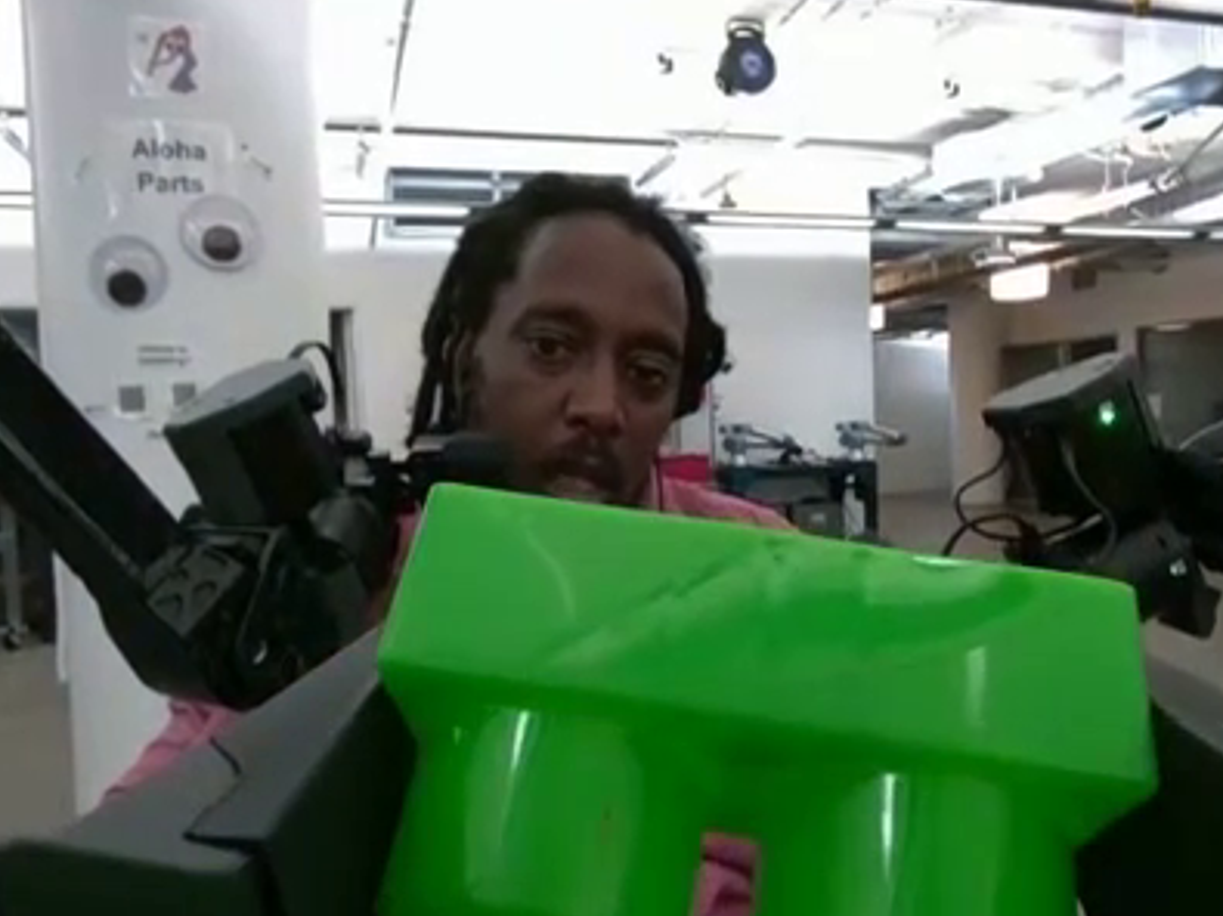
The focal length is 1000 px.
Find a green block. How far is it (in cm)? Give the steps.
Position in the image: (670, 676)
Endpoints: (414, 738), (1092, 832)
Size in the image = sqrt((1092 - 414)^2 + (832 - 738)^2) = 684 px
Physical size: about 5.5 cm
Distance from the camera = focal length * physical size / size in the image = 1000 * 5.5 / 684 = 8.0 cm
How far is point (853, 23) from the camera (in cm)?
391.9
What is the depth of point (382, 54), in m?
3.948
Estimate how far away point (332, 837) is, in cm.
7.8
